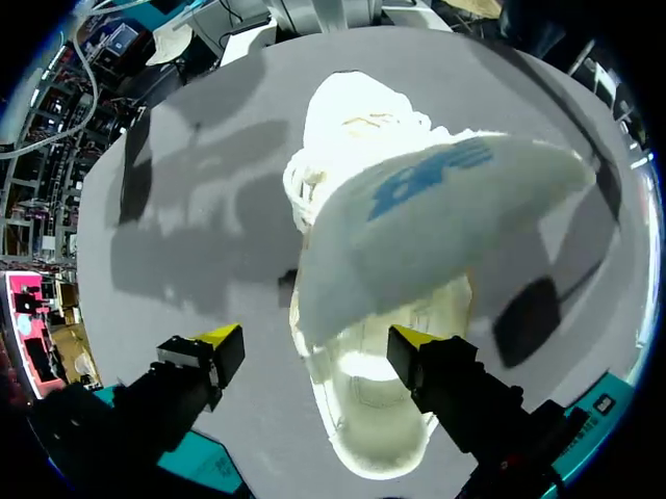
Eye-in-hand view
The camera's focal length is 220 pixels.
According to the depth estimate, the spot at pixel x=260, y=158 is 8 inches from the camera.
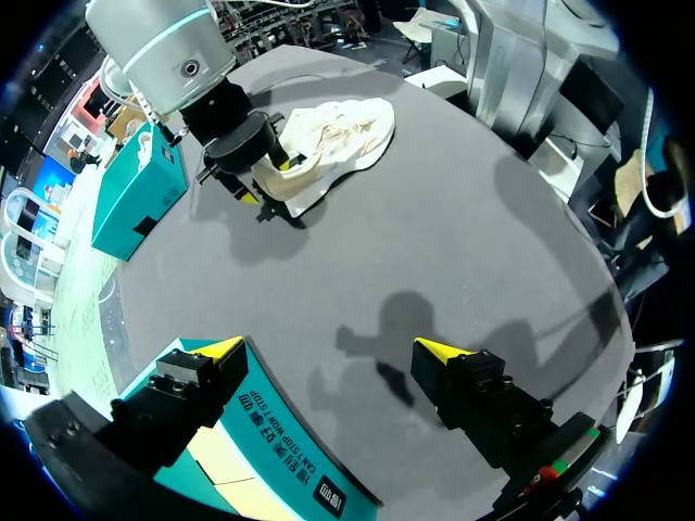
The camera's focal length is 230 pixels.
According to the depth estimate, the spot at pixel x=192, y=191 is 18 inches from the camera.
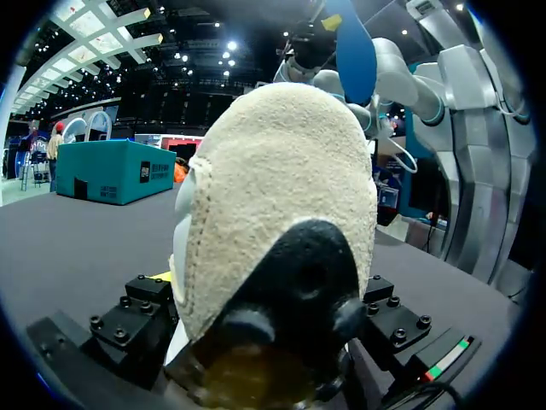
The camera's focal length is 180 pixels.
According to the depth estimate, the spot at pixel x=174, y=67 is 175 inches from the camera.
